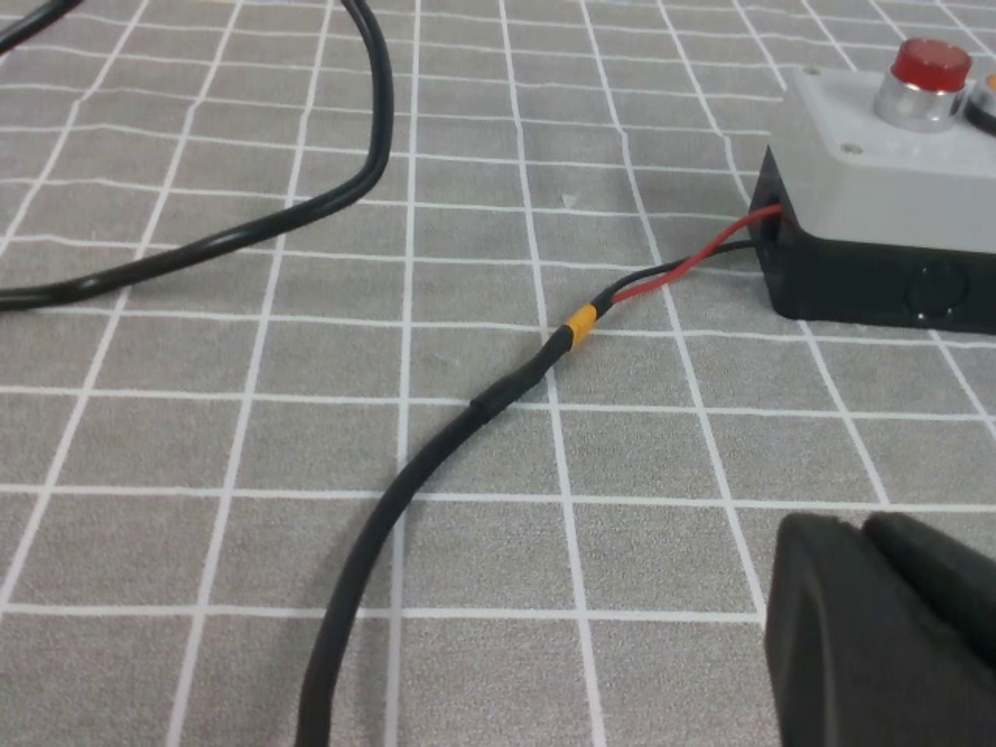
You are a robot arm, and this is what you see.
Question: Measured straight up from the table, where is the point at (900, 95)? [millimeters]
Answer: 76

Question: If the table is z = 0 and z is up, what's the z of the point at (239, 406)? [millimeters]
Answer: 0

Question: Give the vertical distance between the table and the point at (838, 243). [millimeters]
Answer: 35

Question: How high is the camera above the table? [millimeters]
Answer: 210

